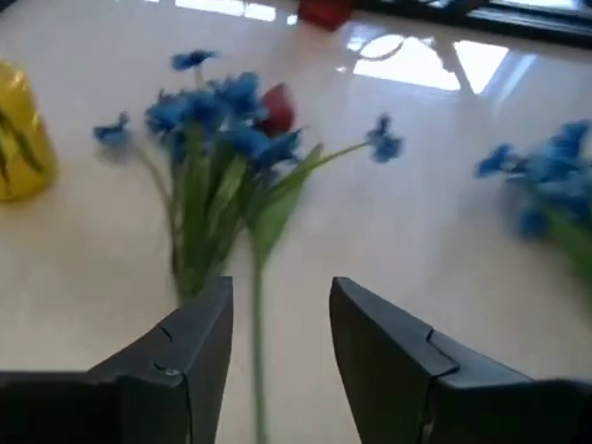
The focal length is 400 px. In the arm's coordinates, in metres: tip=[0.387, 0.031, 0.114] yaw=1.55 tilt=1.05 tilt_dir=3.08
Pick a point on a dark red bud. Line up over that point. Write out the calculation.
Dark red bud: pixel (276, 104)
Where the gripper would land: (248, 414)
Offset right in the picture ≈ 0.018 m
Offset up in the picture ≈ 0.203 m
Picture right, in the arm's axes = (cos(yaw), sin(yaw)) = (cos(1.55), sin(1.55)) = (0.021, 1.000)
Picture up, in the arm's axes = (-sin(yaw), cos(yaw)) = (-1.000, 0.021)
Move = offset right · picture right + offset up · picture up = 0.018 · (0.021, 1.000) + 0.203 · (-1.000, 0.021) = (-0.203, 0.022) m
Target = tip + move = (0.387, 0.031) + (-0.203, 0.022) = (0.184, 0.053) m
Length of the move = √((-0.203)² + 0.022²) = 0.204 m
Lined up to begin with (within 0.02 m)? 0.204 ≥ 0.02, so no
